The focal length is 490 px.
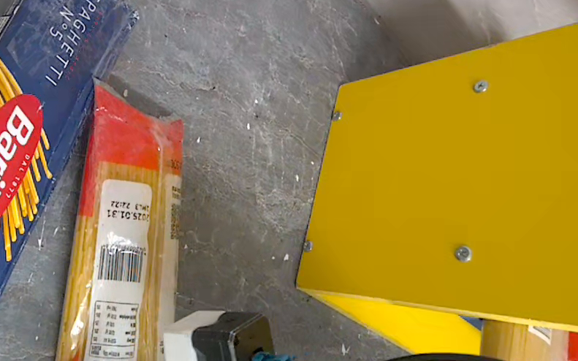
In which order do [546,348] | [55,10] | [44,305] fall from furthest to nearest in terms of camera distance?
[546,348], [44,305], [55,10]

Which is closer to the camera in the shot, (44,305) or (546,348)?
(44,305)

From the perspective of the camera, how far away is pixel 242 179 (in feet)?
1.386

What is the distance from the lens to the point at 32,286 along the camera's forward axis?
282mm

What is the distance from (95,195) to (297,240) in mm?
226

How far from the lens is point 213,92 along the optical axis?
40.6 cm

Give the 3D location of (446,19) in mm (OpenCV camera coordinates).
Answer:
(172, -176, 622)

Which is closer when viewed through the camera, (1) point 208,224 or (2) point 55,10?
(2) point 55,10

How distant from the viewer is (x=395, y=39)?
0.626 meters

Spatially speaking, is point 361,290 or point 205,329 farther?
point 361,290

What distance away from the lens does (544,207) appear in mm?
366

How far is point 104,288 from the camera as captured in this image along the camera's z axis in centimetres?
28.7

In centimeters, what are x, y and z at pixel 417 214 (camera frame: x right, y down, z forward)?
(9.1, 2.2, 41.8)

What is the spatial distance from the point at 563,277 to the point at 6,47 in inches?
13.64

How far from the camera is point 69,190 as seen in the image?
0.999 ft

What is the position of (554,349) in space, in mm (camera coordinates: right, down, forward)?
(162, 100, 381)

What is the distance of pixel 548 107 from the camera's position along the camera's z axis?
391 mm

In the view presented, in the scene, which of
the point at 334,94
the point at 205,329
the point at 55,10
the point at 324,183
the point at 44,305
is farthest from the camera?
the point at 334,94

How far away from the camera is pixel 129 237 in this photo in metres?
0.294

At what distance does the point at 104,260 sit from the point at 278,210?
195 millimetres

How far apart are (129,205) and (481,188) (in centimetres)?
24.9
